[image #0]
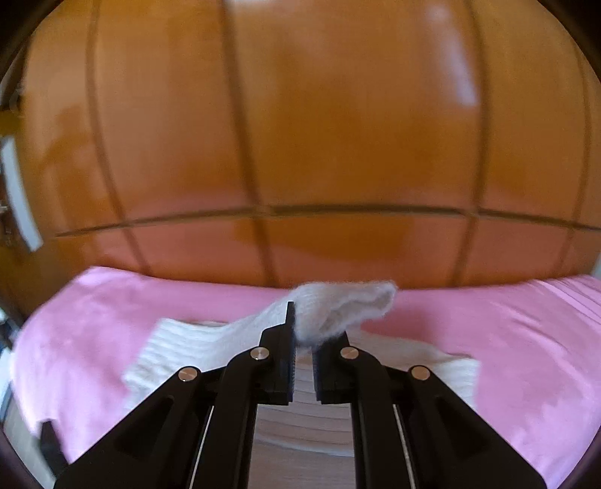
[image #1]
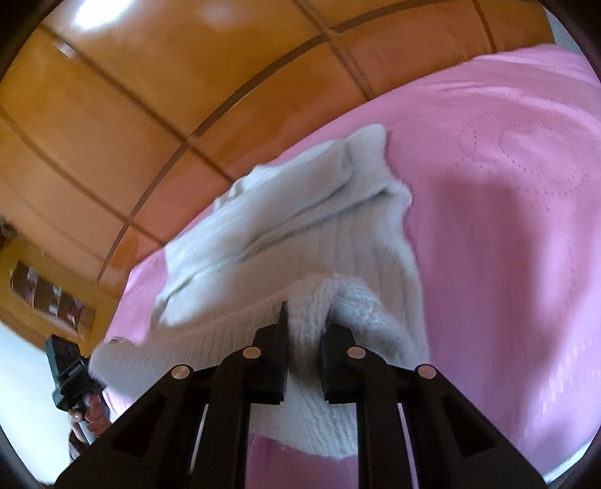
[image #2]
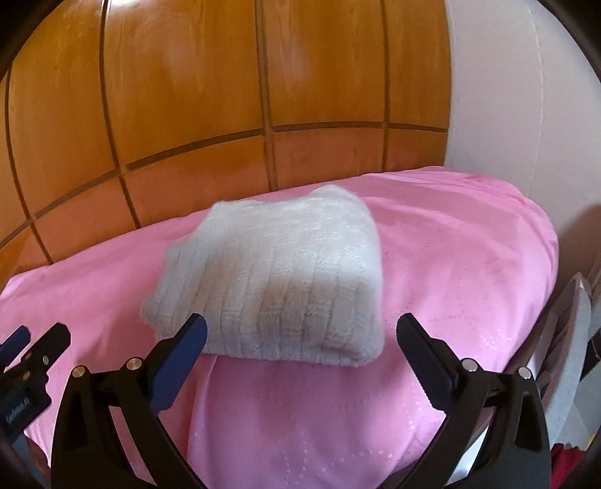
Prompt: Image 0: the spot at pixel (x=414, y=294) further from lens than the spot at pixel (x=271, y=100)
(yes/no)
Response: yes

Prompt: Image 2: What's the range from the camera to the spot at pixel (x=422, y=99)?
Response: I'd say 0.560 meters.

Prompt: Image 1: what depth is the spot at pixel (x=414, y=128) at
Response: I'd estimate 0.231 meters.

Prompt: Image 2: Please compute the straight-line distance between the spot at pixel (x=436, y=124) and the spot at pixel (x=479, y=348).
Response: Looks like 0.794 meters.

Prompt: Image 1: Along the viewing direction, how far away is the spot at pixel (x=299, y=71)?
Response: It's about 0.325 meters away.

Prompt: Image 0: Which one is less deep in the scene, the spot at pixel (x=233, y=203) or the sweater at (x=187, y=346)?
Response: The sweater at (x=187, y=346), I think.

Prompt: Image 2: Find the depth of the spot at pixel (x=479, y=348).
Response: Depth: 0.164 meters.

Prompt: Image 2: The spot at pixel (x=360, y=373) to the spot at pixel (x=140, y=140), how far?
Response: It's about 0.577 meters.

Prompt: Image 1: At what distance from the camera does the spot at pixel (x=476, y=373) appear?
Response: 0.083 meters from the camera.

